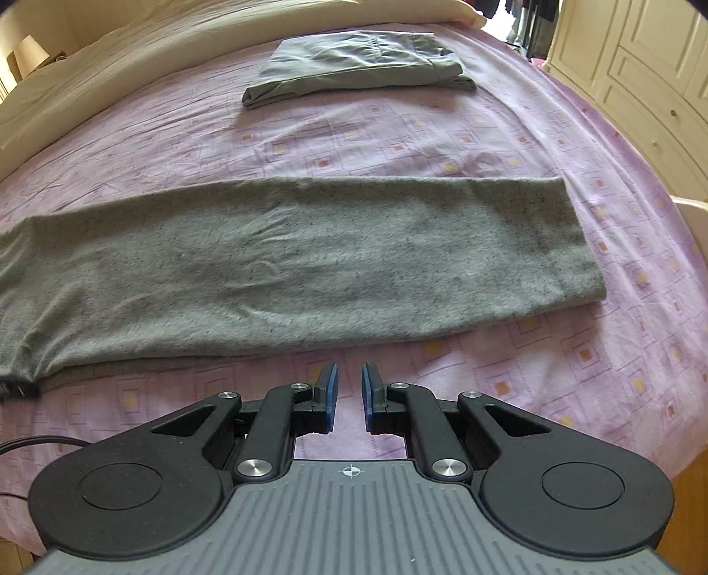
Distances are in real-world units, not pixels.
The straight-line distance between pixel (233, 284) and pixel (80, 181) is forty centimetres.
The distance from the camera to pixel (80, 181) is thirty-six centimetres.
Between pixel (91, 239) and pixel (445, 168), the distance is forty centimetres.
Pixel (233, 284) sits twenty-five centimetres from the camera.
